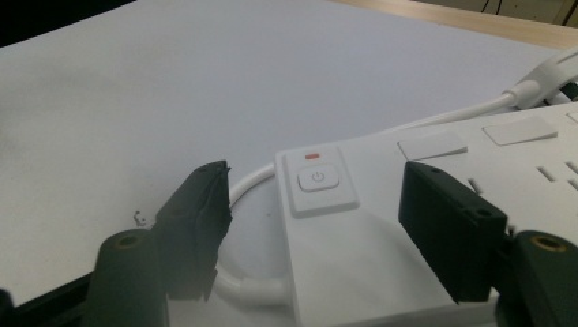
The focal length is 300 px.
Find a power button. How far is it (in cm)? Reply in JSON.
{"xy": [318, 177], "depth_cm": 13.4}
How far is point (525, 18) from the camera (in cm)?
107.2
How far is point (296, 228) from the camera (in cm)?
11.9
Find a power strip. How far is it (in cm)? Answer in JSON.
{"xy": [364, 281], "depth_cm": 10.2}
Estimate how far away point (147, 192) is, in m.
0.173
